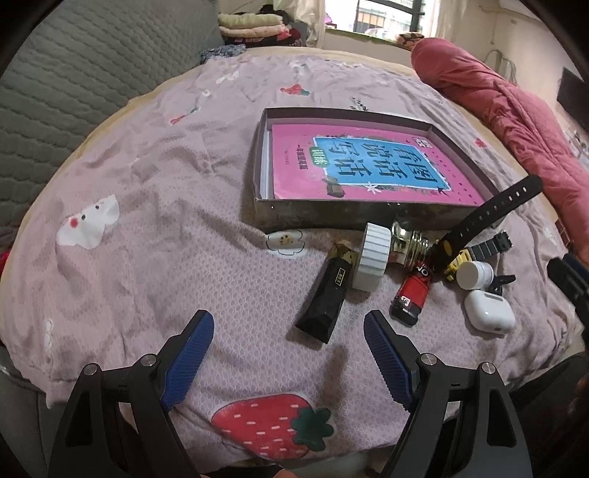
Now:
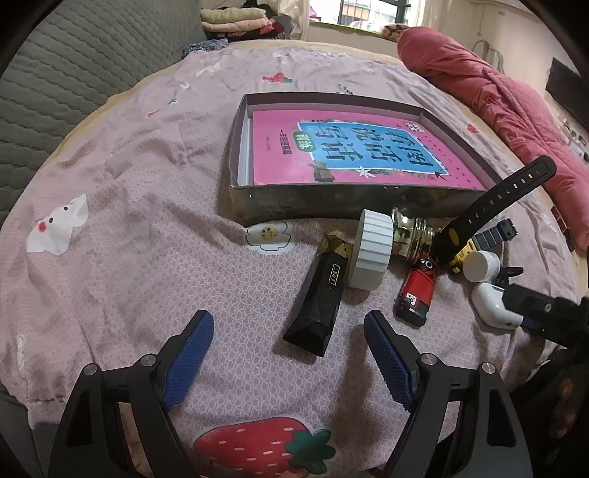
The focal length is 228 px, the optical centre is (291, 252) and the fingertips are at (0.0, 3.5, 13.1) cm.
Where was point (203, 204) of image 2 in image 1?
[229, 212]
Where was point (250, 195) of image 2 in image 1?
[272, 207]
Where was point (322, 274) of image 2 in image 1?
[329, 276]
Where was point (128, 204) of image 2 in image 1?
[159, 207]
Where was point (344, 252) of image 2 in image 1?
[350, 258]
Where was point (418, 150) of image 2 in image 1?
[424, 166]
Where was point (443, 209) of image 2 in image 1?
[440, 223]
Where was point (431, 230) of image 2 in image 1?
[426, 242]
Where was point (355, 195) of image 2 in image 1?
[362, 209]
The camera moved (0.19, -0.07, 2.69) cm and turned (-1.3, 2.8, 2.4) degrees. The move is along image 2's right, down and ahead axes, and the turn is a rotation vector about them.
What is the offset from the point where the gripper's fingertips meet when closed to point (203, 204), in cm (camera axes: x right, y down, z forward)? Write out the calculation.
Match in image 1: (229, 212)
Lens distortion: too large to triangulate
Estimated depth ~ 16.3 cm
Right of the camera ~ -6.7 cm
Down from the camera ~ -3.6 cm
Offset = (right, down, depth) - fingertips = (-6.7, -3.6, 16.3) - (0.0, 3.5, 13.1) = (-6.7, -7.1, 3.2) cm
Is that point where the fingertips would close? no
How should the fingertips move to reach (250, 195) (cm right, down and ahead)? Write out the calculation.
Match in image 1: (272, 207)
Lens distortion: small
With the camera's turn undone = (272, 207) rotated by (1.3, -2.8, -2.4) degrees = (259, 202)
Disparity in x = 259 - 250 = 9 px, too small to triangulate
Estimated depth ~ 14.1 cm
Right of the camera = (x - centre x) * depth / focal length = (250 - 291) * 14.1 / 228 = -2.5 cm
Down from the camera = (y - centre y) * depth / focal length = (195 - 252) * 14.1 / 228 = -3.5 cm
Offset = (right, down, depth) - fingertips = (-2.5, -3.5, 14.1) - (0.0, 3.5, 13.1) = (-2.5, -7.0, 1.0) cm
Is that point where the fingertips would close? no
